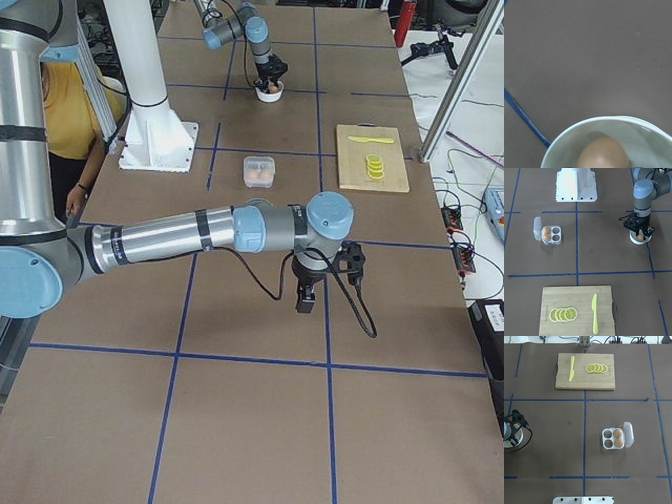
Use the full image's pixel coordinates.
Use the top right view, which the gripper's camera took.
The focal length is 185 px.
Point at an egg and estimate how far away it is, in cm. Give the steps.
Position in the image: (603, 156)
Endpoints: (580, 153), (626, 153)
Size in pixels = 626 - 580 = 46 px
True size ~ 3.9 cm
Depth = focal length * true size / size in pixels = 185 * 3.9 / 46 = 15.7 cm
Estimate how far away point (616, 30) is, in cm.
16.6
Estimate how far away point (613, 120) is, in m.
0.164
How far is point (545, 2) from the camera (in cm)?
18.7
